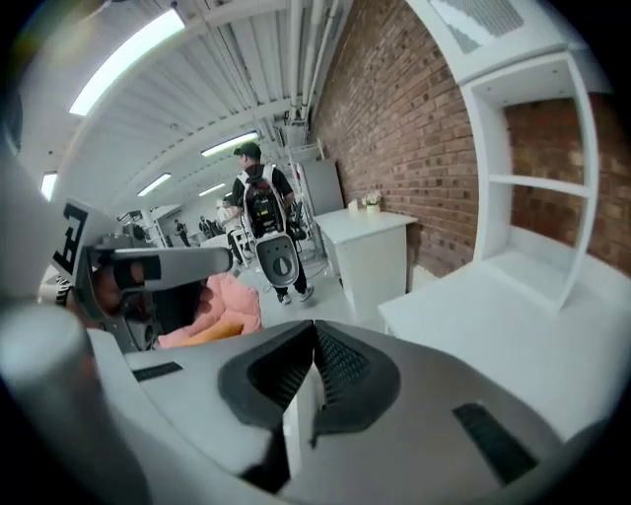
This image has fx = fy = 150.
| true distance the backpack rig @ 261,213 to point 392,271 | 1.110m |
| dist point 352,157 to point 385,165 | 0.695m |
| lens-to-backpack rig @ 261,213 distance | 1.140m |
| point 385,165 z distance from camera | 1.068m |
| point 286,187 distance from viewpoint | 1.189m |
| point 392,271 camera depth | 1.018m |
